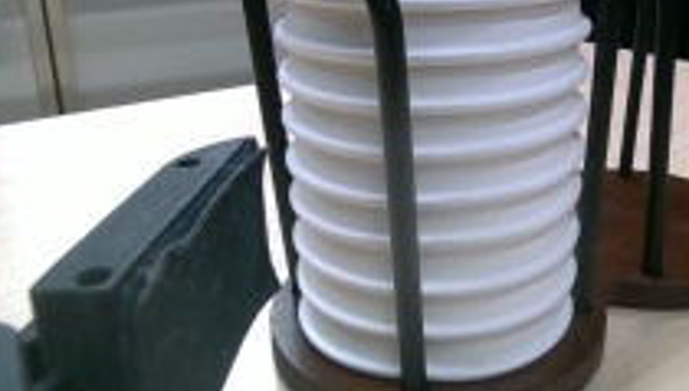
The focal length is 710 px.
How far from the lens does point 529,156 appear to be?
17.5 centimetres

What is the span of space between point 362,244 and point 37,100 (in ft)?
4.56

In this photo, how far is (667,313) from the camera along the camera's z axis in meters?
0.23

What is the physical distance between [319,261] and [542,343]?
0.07m

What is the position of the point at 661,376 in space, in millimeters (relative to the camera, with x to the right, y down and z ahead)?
(95, 55, 207)

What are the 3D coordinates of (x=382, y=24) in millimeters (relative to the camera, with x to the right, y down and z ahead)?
(8, -35, 145)

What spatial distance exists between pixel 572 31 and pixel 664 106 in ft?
0.21

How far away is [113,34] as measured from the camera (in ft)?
4.75

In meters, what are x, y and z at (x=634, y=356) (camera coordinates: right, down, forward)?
(0.091, 0.051, 0.216)

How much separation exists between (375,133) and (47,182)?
0.26 meters

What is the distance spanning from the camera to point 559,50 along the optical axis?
6.63 inches

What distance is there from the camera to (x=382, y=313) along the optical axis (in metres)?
0.19

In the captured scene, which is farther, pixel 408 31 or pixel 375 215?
pixel 375 215

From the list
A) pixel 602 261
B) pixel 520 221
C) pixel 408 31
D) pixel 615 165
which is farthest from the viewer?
pixel 615 165

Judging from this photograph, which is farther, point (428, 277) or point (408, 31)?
point (428, 277)

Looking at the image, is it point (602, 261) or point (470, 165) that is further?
point (602, 261)

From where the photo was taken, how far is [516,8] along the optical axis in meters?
0.16

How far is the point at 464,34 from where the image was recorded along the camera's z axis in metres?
0.16

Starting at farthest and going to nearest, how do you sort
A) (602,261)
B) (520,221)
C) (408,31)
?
(602,261)
(520,221)
(408,31)

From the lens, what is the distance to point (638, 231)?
0.27 meters

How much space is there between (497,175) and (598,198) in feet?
0.17

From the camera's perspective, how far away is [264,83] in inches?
8.12

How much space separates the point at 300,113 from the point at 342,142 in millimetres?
17
